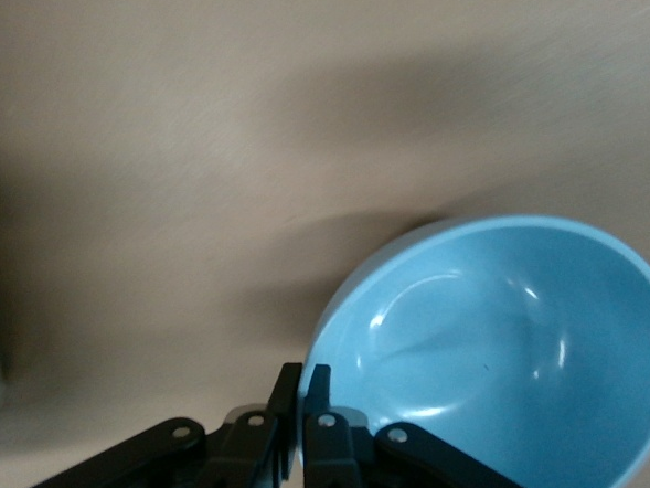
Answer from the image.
(1) Find the distance between the spot at pixel 151,324 and the camera. Give it in cm. Leave out the unit.
Solution: 19.2
(2) Compare the depth of the spot at pixel 8,384 and the spot at pixel 513,260; which is closer to the camera?
Solution: spot at pixel 513,260
(3) What's the range from the camera to the spot at pixel 582,420, in cm? Leave out the unit.
Solution: 15.9
(4) What is the depth value of the spot at pixel 574,396, in cm? Leave out the unit.
Solution: 16.3
(5) Is the spot at pixel 446,27 set back farther from the camera than the spot at pixel 73,231? Return a boolean.
Solution: false
(6) What is the distance between the spot at pixel 446,27 and the spot at pixel 574,396, measured point to point, in cm? Leave out the unit.
Solution: 14.8
